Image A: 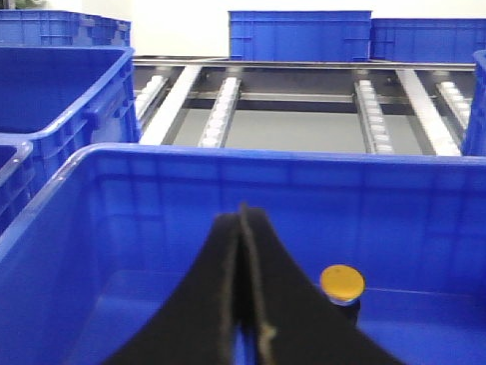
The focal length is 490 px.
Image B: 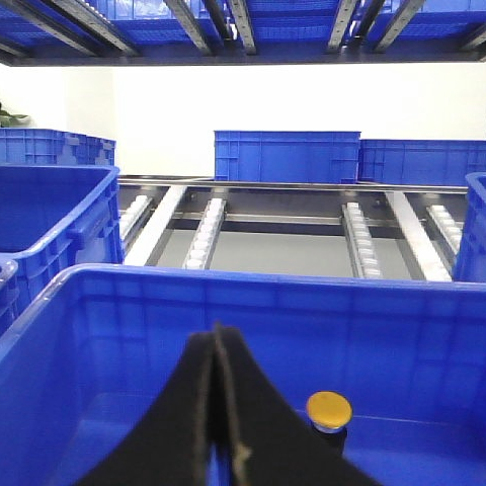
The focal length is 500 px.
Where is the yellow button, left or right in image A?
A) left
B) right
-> B) right
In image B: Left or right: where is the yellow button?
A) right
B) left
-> A) right
